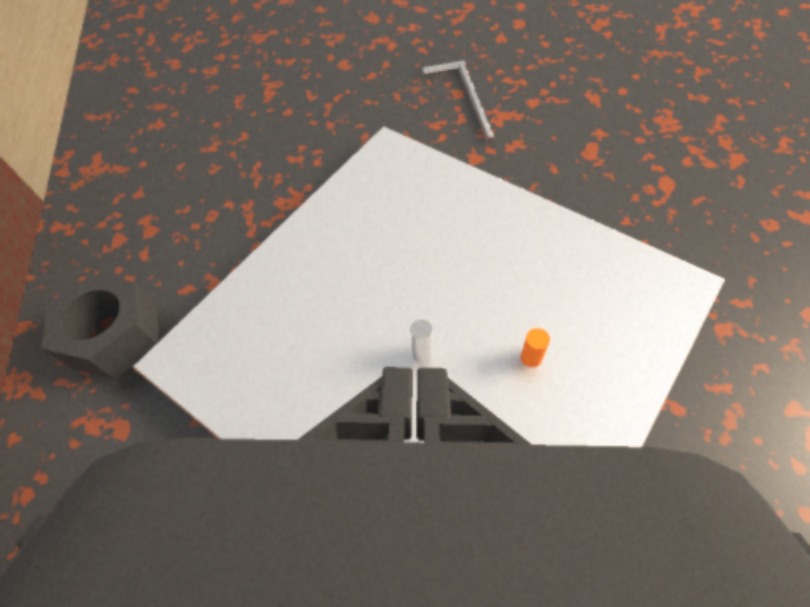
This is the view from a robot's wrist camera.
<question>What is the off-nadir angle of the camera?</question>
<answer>31°</answer>
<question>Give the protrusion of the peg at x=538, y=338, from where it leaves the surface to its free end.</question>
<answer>14 millimeters</answer>
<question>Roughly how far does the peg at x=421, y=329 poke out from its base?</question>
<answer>17 millimeters</answer>
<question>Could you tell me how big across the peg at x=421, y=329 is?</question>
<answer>7 millimeters</answer>
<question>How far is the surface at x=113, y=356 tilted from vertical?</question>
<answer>0°</answer>
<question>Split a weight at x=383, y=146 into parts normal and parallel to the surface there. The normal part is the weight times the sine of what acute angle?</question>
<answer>90°</answer>
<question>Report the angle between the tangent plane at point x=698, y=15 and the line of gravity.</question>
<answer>90°</answer>
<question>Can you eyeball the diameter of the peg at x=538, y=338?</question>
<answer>7 millimeters</answer>
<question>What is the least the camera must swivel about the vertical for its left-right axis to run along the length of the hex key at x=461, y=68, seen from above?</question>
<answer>80°</answer>
